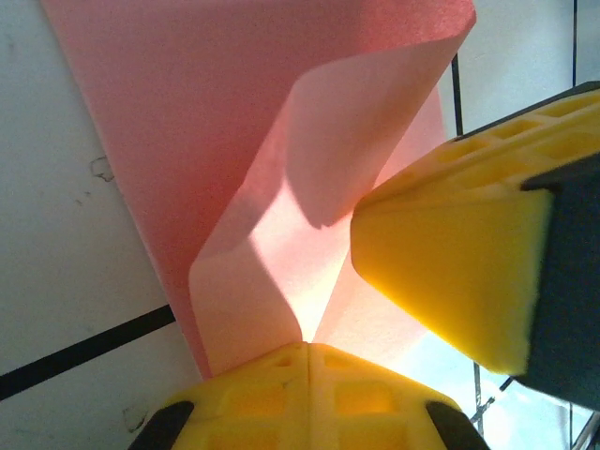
[request] Tell me which of the spot at x=165, y=382 and the spot at x=475, y=60 sits nearer to the lens.
[reply] I'd say the spot at x=165, y=382.
[request] I'd like the distance from the camera to the spot at x=345, y=209.
[reply] That's 97 millimeters.
[request] What is the Euclidean distance between the spot at x=212, y=109 and the spot at x=345, y=209?
[reply] That's roughly 42 millimeters.
[request] Can you see whether the spot at x=423, y=50 or the spot at x=212, y=109 is farther from the camera?
[reply] The spot at x=423, y=50 is the more distant one.
[request] Using depth, how far is the spot at x=262, y=18 from the spot at x=165, y=382?
[reply] It's about 79 millimeters.
[request] Let me know whether the spot at x=168, y=128 is farther from the camera than 100 millimeters. (yes/no)
[reply] No.
